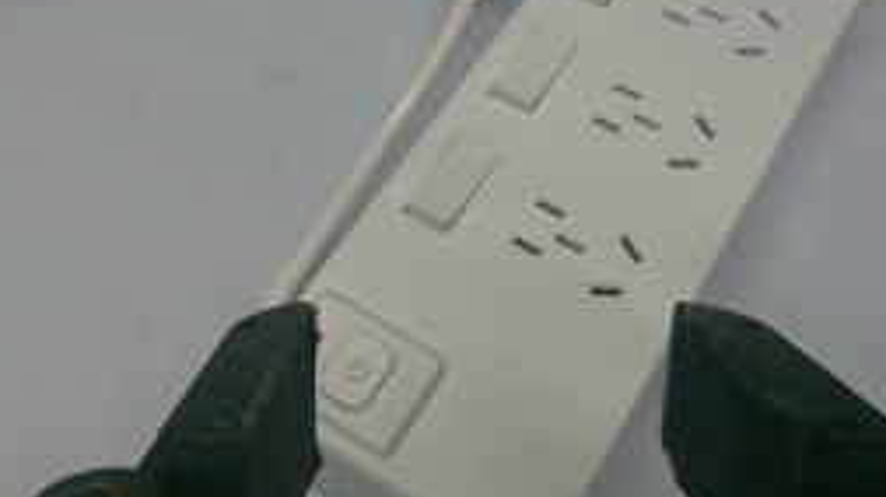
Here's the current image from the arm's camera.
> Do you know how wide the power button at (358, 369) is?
Looks like 0.014 metres.
